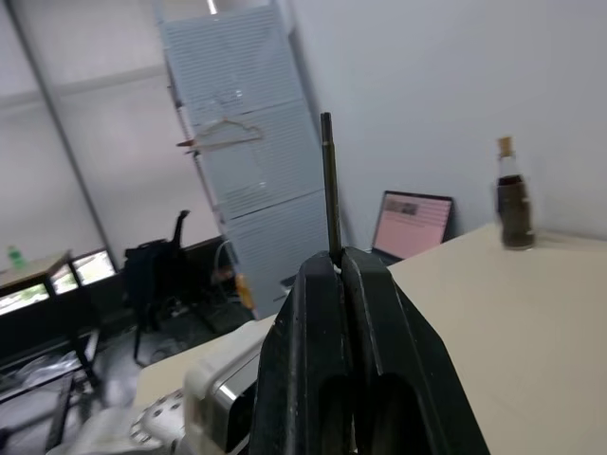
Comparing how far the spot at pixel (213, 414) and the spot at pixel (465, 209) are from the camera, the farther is the spot at pixel (465, 209).
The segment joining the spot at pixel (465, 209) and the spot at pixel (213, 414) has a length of 0.883 meters.
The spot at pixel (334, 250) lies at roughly 0.098 meters from the camera.
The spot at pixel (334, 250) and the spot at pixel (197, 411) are 0.111 meters apart.
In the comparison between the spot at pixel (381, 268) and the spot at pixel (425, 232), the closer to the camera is the spot at pixel (381, 268).
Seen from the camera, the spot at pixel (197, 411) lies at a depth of 0.161 meters.
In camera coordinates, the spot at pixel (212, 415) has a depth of 0.155 meters.
